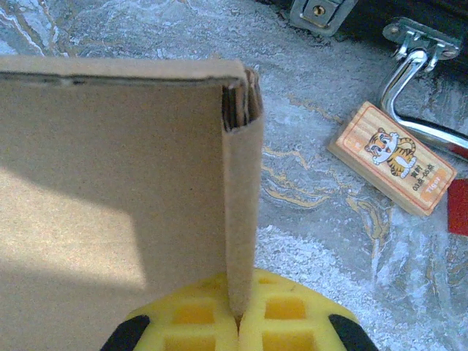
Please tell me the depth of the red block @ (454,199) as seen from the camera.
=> 15.3 centimeters
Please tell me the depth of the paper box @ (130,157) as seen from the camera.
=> 8.9 centimeters
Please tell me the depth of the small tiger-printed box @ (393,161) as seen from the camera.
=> 14.2 centimeters
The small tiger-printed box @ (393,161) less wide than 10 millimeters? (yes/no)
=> no
